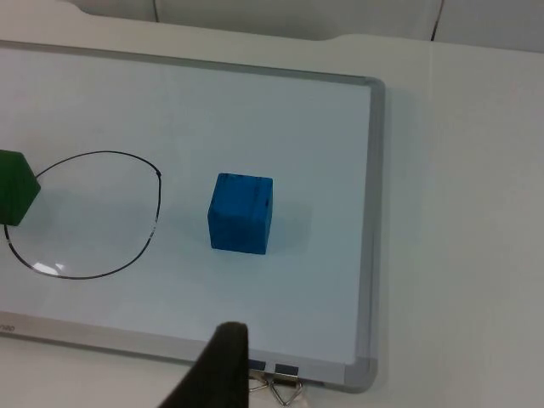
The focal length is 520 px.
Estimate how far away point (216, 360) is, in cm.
9.5
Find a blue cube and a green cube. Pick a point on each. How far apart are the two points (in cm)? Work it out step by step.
Blue cube: pixel (240, 207), depth ~ 43.7 cm
Green cube: pixel (19, 187), depth ~ 46.3 cm
Gap in the image plane ~ 19.8 cm
Depth gap = 46.3 - 43.7 = 2.6 cm
Total distance = sqrt(gap in the image plane**2 + depth gap**2) = sqrt(19.8**2 + 2.6**2) = 20.0 cm
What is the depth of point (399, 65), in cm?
66.9
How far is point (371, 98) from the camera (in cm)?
61.5
